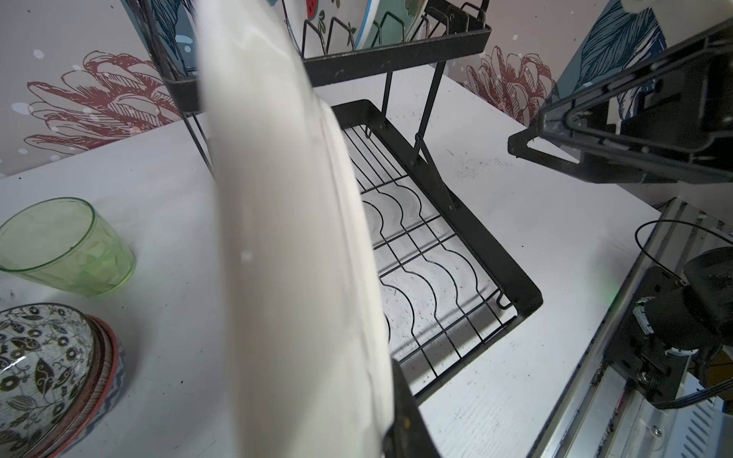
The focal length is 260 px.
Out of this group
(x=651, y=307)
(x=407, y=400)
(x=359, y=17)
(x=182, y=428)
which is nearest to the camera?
(x=407, y=400)

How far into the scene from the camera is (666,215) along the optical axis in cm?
47.5

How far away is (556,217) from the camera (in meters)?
0.448

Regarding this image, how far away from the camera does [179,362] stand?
0.285 metres

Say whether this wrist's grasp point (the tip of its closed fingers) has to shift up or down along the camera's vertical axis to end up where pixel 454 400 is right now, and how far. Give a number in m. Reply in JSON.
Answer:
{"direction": "down", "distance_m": 0.135}

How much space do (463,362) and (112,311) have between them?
0.419m

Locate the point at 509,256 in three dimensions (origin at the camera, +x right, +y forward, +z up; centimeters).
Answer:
(17.9, 31.9, -3.8)

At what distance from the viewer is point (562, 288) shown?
1.232 ft

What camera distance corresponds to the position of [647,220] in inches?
18.30

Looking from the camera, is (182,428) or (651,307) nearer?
(182,428)

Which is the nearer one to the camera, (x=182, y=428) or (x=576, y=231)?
(x=182, y=428)

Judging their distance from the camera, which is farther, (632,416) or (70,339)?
(632,416)

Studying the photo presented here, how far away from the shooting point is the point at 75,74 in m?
0.408

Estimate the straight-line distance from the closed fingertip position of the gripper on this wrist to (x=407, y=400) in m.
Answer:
0.027

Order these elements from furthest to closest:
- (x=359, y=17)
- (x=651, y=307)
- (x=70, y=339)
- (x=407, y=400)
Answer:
(x=651, y=307), (x=70, y=339), (x=359, y=17), (x=407, y=400)

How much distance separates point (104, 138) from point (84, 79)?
3.75 inches

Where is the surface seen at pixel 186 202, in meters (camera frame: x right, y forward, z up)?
(-0.277, 0.399, 0.030)

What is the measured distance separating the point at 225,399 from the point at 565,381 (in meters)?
0.391

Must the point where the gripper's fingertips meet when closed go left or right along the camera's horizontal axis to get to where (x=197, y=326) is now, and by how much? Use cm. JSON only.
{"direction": "left", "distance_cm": 19.9}

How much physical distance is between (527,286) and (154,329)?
1.447ft

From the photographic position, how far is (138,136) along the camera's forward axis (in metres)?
0.470

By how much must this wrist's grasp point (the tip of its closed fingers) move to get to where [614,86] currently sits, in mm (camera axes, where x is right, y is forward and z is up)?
(126, 34, 115)

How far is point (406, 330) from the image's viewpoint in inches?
12.55

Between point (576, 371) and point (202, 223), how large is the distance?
533 millimetres

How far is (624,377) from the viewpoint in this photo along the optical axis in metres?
0.316

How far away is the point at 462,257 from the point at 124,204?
0.512m

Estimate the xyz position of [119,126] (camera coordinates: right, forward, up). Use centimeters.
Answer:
(-45.8, 47.9, 16.9)
